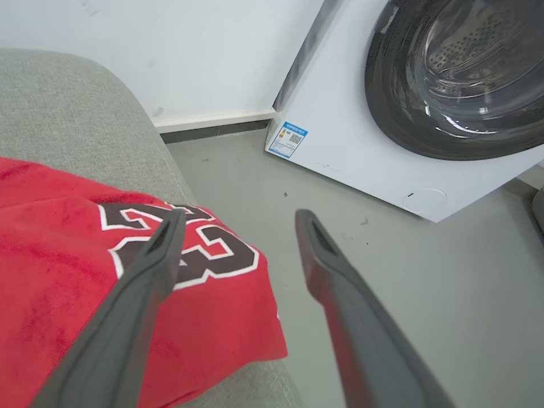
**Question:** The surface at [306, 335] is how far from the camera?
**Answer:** From where the picture was taken, the surface at [306, 335] is about 61.4cm away.

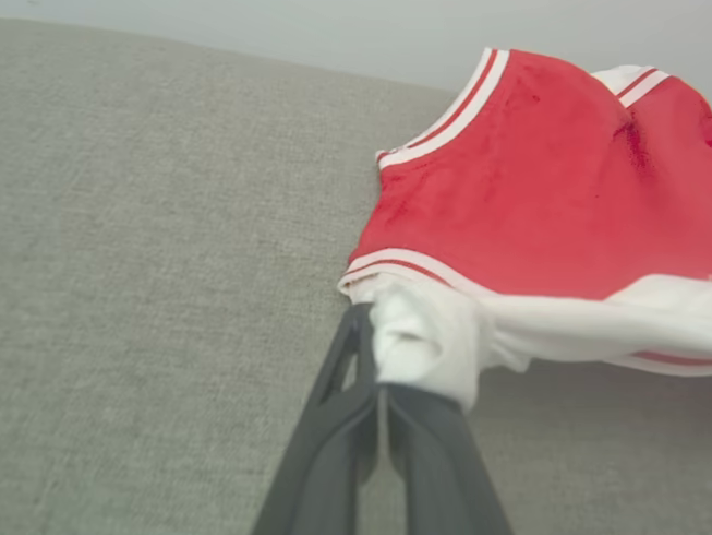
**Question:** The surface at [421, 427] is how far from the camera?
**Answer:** From where the picture was taken, the surface at [421, 427] is about 7.5cm away.

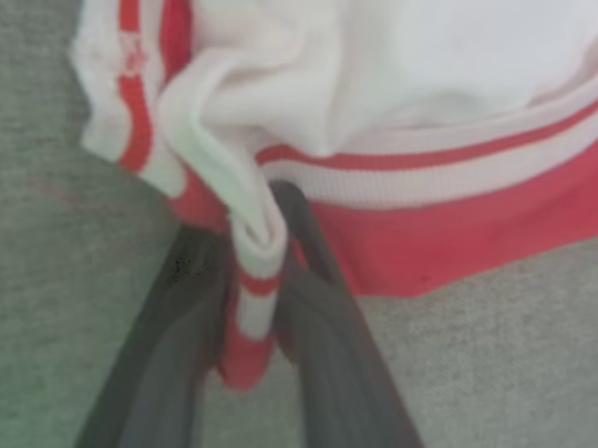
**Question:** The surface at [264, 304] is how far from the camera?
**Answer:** From where the picture was taken, the surface at [264, 304] is about 8.2cm away.

